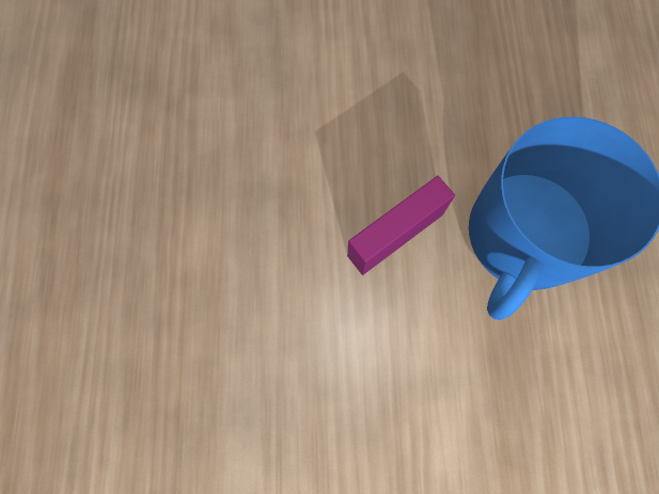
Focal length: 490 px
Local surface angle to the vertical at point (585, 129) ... 0°
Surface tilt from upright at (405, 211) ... 90°
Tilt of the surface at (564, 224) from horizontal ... 0°
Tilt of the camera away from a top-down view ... 15°
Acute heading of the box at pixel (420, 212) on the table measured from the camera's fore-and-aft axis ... 58°
